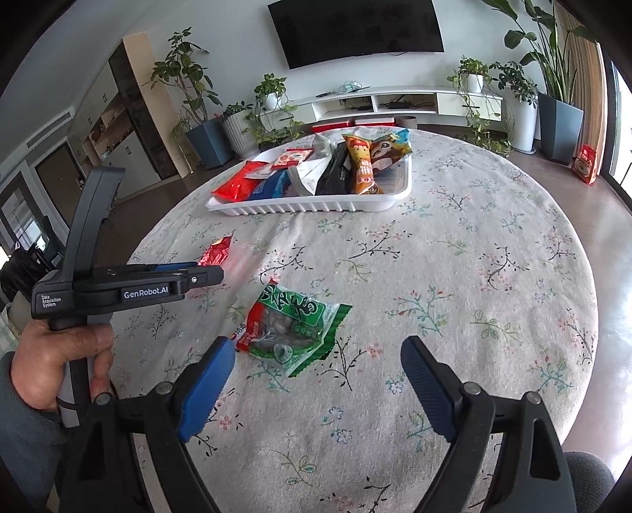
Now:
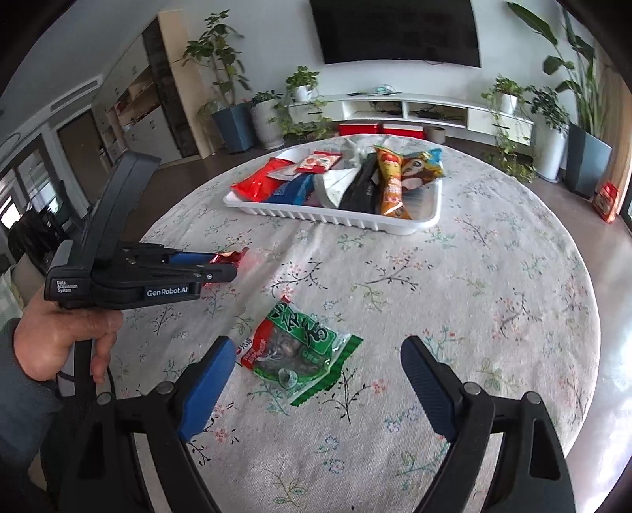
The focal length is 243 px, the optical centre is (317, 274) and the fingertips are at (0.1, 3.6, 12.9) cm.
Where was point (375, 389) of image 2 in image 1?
[372, 353]
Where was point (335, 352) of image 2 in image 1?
[327, 323]
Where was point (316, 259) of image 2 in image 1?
[299, 244]
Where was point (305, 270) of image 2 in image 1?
[290, 256]
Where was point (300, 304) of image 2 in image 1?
[288, 286]
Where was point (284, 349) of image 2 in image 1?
[277, 328]
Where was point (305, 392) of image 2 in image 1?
[302, 363]
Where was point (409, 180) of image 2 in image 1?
[379, 161]
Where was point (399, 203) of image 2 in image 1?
[372, 182]
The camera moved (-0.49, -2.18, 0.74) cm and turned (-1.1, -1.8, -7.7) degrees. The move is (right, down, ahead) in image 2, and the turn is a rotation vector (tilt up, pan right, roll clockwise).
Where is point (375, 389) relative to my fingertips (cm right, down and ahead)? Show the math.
In image 1: (372, 353)
Lens distortion: too large to triangulate
Estimated depth ≈ 14.3 cm
Right of the camera ≈ 3.8 cm
Down from the camera ≈ 7.6 cm
Offset = (right, down, depth) - fingertips = (3.8, 7.6, 14.3) - (0.1, 3.6, 12.9) = (3.7, 4.0, 1.4) cm
Would closing now pinch that exact spot? no
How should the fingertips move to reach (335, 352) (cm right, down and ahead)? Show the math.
In image 1: (327, 323)
Lens distortion: too large to triangulate
Estimated depth ≈ 15.6 cm
Right of the camera ≈ 1.3 cm
Down from the camera ≈ 5.3 cm
Offset = (right, down, depth) - fingertips = (1.3, 5.3, 15.6) - (0.1, 3.6, 12.9) = (1.2, 1.7, 2.7) cm
Would closing now pinch that exact spot? no
